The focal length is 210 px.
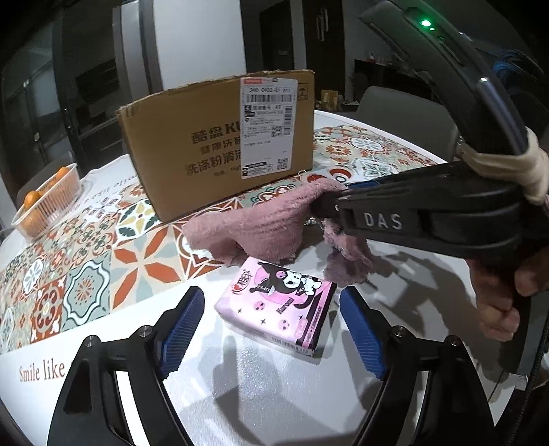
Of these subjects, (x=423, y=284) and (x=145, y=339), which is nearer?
(x=145, y=339)

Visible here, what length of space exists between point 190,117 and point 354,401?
10.88 inches

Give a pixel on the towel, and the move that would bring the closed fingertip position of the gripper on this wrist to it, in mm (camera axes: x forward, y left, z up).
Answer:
(254,226), offset (24, 13, 40)

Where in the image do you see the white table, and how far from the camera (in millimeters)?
[275, 395], 107 millimeters

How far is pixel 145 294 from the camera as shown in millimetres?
167

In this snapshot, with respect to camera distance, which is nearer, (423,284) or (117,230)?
(423,284)

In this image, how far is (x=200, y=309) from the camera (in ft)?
0.354

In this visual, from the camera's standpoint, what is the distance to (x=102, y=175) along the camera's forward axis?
430 millimetres

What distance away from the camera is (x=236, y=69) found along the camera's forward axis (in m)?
1.125

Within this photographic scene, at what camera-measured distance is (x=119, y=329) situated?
139 mm

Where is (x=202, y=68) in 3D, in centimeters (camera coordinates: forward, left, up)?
(102.1, 45.9, 108.3)

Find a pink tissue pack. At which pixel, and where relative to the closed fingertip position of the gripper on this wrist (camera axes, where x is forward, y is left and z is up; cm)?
(276, 310), offset (-0.5, -0.3, -1.4)

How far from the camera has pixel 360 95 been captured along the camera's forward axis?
2241mm

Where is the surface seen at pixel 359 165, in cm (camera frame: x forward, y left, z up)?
(32.2, -14.8, 11.5)

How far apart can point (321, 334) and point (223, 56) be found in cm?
158.5

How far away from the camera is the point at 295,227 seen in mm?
163

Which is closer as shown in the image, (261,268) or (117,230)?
(261,268)

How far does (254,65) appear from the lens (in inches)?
106.76

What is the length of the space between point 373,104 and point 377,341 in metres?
0.716

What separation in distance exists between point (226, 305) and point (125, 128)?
0.187 meters
